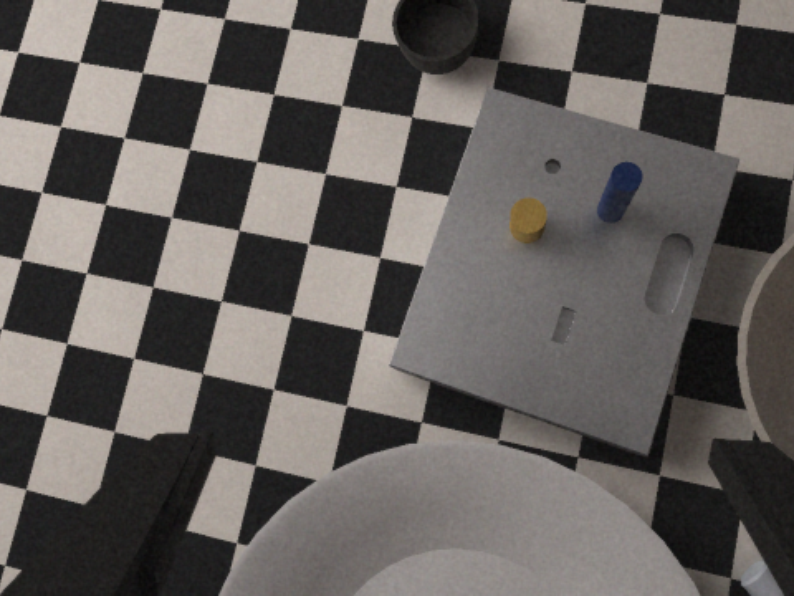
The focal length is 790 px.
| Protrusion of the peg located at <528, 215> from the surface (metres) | 0.015m |
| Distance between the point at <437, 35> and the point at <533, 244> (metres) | 0.104m |
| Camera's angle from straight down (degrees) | 12° |
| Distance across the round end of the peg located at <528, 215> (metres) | 0.013m |
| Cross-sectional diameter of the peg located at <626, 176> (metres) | 0.010m |
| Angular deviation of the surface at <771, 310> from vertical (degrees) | 40° |
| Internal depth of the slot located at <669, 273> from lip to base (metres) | 0.005m |
